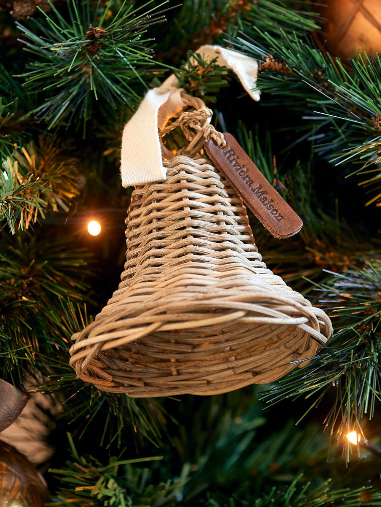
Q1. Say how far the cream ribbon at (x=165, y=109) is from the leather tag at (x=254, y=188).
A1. I'd say 5.4 cm.

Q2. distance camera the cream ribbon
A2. 30.7 cm or so.

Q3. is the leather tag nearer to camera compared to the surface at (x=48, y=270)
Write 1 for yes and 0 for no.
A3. 1

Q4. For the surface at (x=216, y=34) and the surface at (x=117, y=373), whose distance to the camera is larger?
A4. The surface at (x=216, y=34) is farther.

